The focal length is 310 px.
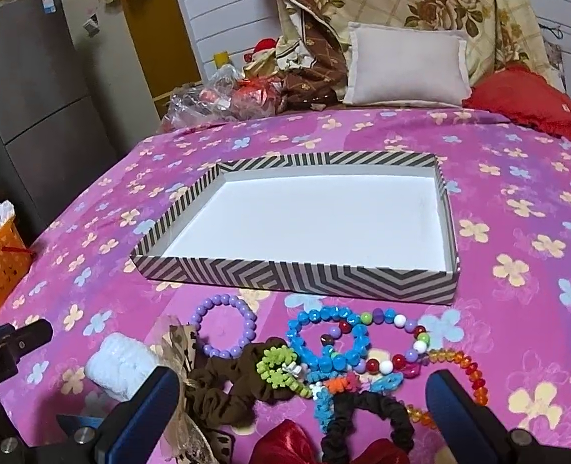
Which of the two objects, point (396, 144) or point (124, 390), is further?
point (396, 144)

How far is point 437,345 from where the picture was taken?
0.19 metres

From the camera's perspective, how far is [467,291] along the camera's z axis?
0.725 feet

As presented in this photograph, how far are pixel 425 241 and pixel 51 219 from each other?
4.783 feet

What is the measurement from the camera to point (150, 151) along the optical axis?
0.81m

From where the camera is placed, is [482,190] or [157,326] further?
[482,190]

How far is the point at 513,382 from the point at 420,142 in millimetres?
441

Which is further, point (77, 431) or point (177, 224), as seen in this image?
point (177, 224)

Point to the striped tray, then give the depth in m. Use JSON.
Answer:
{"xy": [293, 279], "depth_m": 0.250}

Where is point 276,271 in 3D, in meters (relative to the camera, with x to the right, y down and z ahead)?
(-0.007, 0.033, 0.250)

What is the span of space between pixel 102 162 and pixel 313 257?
150.4 centimetres

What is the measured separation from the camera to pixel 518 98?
0.56m

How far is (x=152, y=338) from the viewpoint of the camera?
0.26m

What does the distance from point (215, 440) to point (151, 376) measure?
105 mm

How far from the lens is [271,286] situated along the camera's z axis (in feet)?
0.88

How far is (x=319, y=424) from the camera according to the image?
0.510ft

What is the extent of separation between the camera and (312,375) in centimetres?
18.6

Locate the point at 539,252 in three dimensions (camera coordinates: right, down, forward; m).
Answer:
(0.256, 0.008, 0.232)
